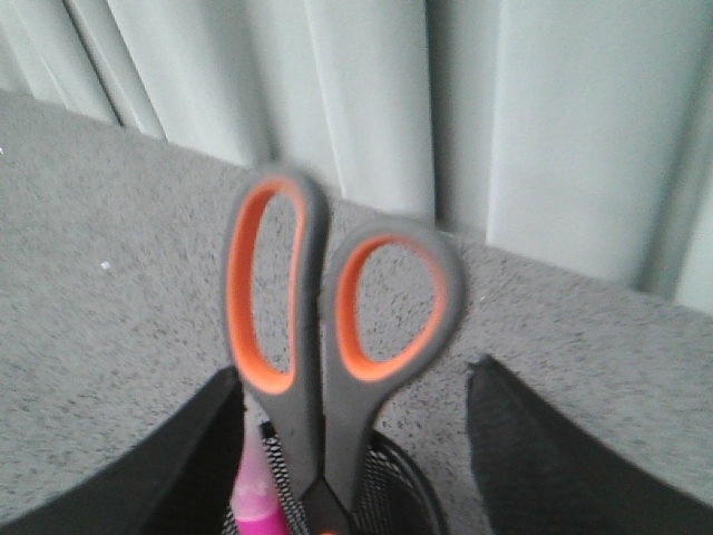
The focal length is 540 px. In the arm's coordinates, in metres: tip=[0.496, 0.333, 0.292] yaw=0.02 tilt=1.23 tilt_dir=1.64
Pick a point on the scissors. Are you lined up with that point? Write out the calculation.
Scissors: pixel (333, 334)
Going straight down, the gripper lands: below the image
Offset right in the image ≈ -0.007 m
Offset up in the image ≈ 0.025 m
Image right, in the arm's axes = (cos(yaw), sin(yaw)) = (cos(0.02), sin(0.02)) = (1.000, 0.020)
Image up, in the arm's axes = (-sin(yaw), cos(yaw)) = (-0.020, 1.000)
Move = offset right × image right + offset up × image up = -0.007 × (1.000, 0.020) + 0.025 × (-0.020, 1.000) = (-0.007, 0.025) m
New position = tip + move = (0.496, 0.333) + (-0.007, 0.025) = (0.489, 0.358) m
Length of the move = √((-0.007)² + 0.025²) = 0.026 m
Lined up (within 0.02 m)? 0.026 ≥ 0.02, so no
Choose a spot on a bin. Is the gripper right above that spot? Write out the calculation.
Bin: pixel (397, 495)
Going straight down, the gripper lands: below the image
Offset right in the image ≈ 0.000 m
Offset up in the image ≈ 0.013 m
Image right, in the arm's axes = (cos(yaw), sin(yaw)) = (cos(0.02), sin(0.02)) = (1.000, 0.020)
Image up, in the arm's axes = (-sin(yaw), cos(yaw)) = (-0.020, 1.000)
Move = offset right × image right + offset up × image up = 0.000 × (1.000, 0.020) + 0.013 × (-0.020, 1.000) = (0.000, 0.013) m
New position = tip + move = (0.496, 0.333) + (0.000, 0.013) = (0.496, 0.346) m
Length of the move = √(0.000² + 0.013²) = 0.013 m
Lined up (within 0.02 m)? 0.013 < 0.02, so yes
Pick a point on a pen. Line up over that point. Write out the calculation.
Pen: pixel (255, 506)
Going straight down, the gripper lands: below the image
Offset right in the image ≈ -0.043 m
Offset up in the image ≈ 0.011 m
Image right, in the arm's axes = (cos(yaw), sin(yaw)) = (cos(0.02), sin(0.02)) = (1.000, 0.020)
Image up, in the arm's axes = (-sin(yaw), cos(yaw)) = (-0.020, 1.000)
Move = offset right × image right + offset up × image up = -0.043 × (1.000, 0.020) + 0.011 × (-0.020, 1.000) = (-0.043, 0.010) m
New position = tip + move = (0.496, 0.333) + (-0.043, 0.010) = (0.453, 0.343) m
Length of the move = √((-0.043)² + 0.010²) = 0.044 m
Already lined up (within 0.02 m)? 0.044 ≥ 0.02, so no
